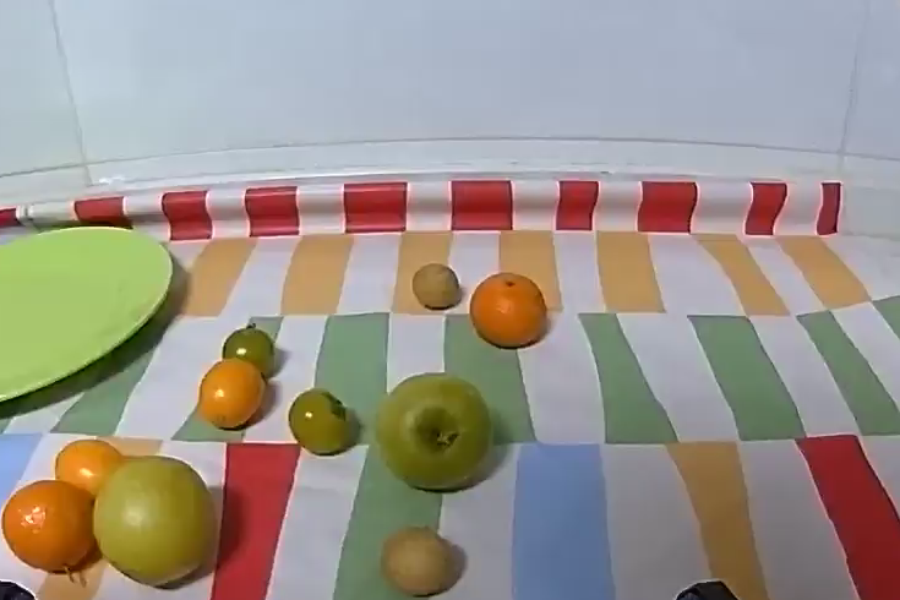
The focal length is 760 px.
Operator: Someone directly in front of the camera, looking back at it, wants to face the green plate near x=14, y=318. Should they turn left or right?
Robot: right
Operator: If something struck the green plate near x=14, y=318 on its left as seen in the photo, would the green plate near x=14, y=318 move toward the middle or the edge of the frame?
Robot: the middle
